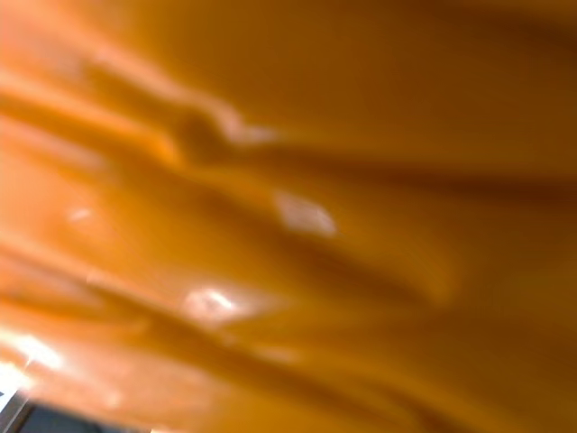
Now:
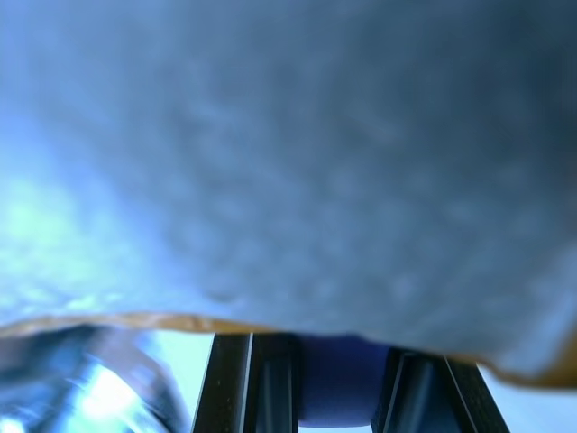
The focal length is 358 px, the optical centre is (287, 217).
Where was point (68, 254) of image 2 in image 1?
out of view
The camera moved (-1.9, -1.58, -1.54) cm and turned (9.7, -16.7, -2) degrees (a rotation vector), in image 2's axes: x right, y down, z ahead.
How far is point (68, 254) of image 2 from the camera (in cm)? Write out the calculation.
Same point in image 1: out of view, so can't triangulate
Estimated depth ≈ 5.7 cm
